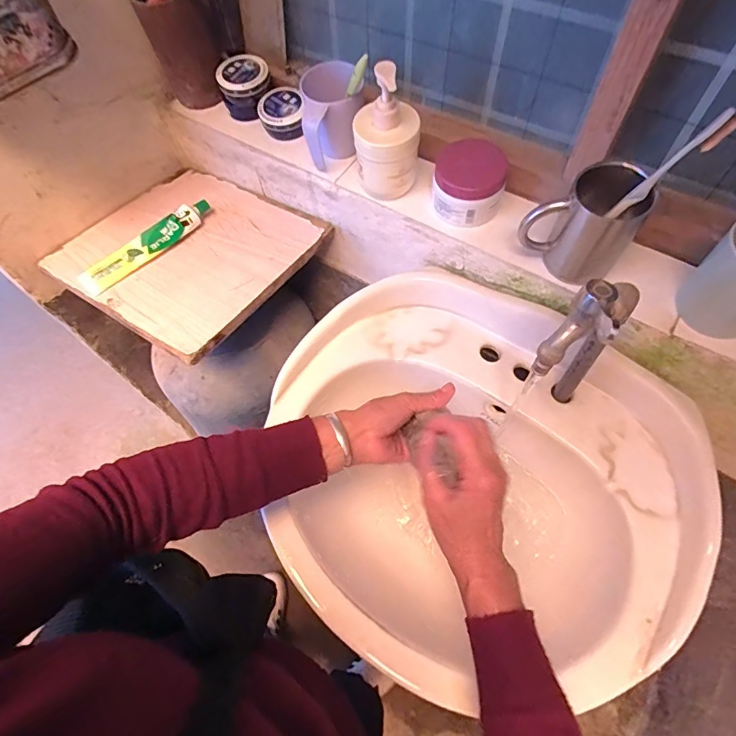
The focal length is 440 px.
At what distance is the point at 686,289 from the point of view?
1.562 ft

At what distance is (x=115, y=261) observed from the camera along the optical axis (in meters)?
0.631

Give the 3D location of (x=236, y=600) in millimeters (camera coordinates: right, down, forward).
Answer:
(-113, 199, 376)

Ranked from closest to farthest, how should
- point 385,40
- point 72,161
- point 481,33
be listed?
point 481,33, point 385,40, point 72,161

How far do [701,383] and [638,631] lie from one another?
27.3 centimetres

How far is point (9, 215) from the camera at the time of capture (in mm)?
594

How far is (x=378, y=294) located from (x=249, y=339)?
27.8cm

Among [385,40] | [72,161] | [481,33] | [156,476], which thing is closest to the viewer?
[156,476]

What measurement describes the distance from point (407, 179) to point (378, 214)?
0.206ft

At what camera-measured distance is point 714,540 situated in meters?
0.432

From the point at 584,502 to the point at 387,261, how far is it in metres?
0.411

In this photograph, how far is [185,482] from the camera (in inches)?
13.77

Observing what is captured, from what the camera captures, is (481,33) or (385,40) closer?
(481,33)

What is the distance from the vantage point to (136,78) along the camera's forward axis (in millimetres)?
638

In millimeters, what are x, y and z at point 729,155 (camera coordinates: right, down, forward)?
(370, -218, 450)

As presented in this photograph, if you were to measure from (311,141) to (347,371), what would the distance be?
0.295 meters

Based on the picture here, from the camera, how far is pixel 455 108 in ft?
1.902

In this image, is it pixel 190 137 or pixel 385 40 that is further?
pixel 190 137

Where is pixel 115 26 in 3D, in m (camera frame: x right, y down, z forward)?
(-0.334, -0.451, 0.581)

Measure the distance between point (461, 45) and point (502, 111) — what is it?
0.090 metres

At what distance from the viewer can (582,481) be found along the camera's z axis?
514 millimetres

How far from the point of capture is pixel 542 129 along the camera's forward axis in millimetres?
539
